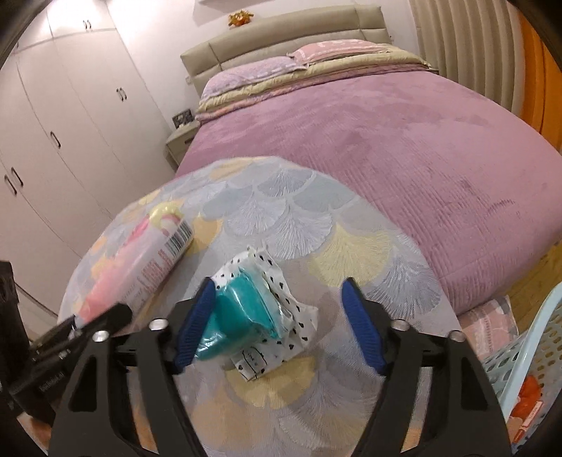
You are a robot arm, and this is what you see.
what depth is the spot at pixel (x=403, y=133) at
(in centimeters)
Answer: about 53.7 centimeters
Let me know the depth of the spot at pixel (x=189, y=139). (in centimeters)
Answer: about 177.1 centimeters
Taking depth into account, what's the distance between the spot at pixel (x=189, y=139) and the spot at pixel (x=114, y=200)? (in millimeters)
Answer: about 947 millimeters
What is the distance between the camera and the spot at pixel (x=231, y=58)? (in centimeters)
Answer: about 140.4 centimeters
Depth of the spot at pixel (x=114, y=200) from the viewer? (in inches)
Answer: about 44.3 inches
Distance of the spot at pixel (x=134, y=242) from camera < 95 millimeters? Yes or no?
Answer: no
